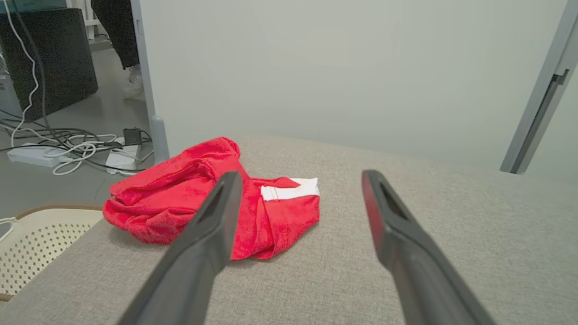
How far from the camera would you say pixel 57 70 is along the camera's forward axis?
1405mm

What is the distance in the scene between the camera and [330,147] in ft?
1.672

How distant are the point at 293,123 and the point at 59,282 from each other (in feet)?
2.051

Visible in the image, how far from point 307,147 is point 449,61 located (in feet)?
1.355

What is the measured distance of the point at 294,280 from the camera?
0.855ft

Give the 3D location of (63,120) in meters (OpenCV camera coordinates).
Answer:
(-1.118, -0.207, 1.535)

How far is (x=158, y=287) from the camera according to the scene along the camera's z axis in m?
0.066

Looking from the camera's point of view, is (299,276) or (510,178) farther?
(510,178)

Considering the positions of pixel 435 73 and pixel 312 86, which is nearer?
pixel 435 73

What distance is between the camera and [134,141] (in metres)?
1.304

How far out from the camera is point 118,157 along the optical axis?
3.996 ft

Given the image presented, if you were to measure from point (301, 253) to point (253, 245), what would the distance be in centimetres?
4.8

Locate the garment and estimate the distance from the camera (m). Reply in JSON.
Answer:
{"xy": [162, 205], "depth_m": 0.293}

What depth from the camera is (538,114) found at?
2.169 feet

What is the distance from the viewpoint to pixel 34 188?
1.035 m

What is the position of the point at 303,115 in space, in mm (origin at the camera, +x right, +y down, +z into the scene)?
(39, -126, 801)

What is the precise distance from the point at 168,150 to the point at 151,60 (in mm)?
277

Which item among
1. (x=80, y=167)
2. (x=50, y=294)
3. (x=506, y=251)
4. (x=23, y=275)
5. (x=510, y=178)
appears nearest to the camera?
(x=50, y=294)
